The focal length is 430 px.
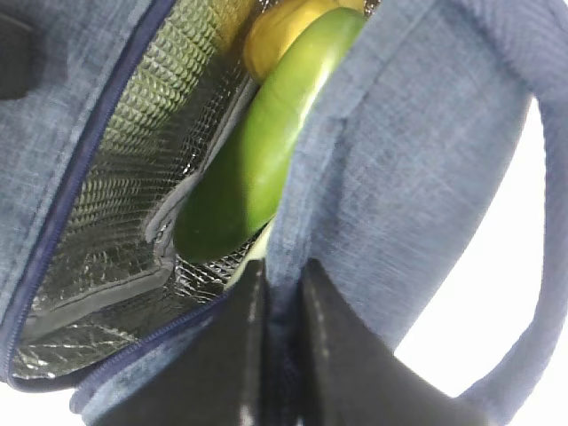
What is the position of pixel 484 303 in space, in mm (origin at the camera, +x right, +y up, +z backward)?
(107, -57, -236)

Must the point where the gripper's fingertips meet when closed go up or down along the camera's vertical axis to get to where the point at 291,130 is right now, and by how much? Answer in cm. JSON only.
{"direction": "up", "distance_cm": 5.6}

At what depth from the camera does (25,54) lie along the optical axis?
11.8 cm

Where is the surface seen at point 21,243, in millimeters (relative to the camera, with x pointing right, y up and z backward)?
(-77, -14, -127)

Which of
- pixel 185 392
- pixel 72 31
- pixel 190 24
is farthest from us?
pixel 190 24

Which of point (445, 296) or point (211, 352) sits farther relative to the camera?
point (445, 296)

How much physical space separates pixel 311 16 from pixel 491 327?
0.185 meters

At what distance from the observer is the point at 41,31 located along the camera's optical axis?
0.119 meters

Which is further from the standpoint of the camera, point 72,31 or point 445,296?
point 445,296

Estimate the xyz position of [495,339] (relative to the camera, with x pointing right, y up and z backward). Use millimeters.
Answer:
(111, -75, -232)

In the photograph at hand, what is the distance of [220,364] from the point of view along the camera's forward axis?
0.235 ft

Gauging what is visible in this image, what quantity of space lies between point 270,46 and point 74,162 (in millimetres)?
121

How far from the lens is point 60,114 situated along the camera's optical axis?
0.127 m

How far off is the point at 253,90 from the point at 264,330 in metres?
0.191

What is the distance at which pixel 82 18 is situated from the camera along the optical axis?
0.121 metres

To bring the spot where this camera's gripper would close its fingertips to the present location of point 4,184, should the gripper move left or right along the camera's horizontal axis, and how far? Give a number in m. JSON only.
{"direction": "left", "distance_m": 0.079}

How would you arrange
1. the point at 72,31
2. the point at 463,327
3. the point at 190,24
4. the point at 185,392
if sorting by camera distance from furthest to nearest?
the point at 463,327 > the point at 190,24 > the point at 72,31 > the point at 185,392

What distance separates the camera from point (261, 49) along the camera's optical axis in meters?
0.221

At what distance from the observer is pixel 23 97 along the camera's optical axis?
12.2 cm

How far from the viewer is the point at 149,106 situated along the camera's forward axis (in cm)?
18.4

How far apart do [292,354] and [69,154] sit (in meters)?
0.087

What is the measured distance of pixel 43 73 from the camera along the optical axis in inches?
4.83

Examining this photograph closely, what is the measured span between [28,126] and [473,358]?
23.2 cm

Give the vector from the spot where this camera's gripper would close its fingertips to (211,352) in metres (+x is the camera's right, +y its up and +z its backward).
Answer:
(-0.012, -0.001, 0.046)

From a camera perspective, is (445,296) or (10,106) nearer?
(10,106)

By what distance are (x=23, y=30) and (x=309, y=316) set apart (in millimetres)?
104

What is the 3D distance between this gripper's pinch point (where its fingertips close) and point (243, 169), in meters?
0.107
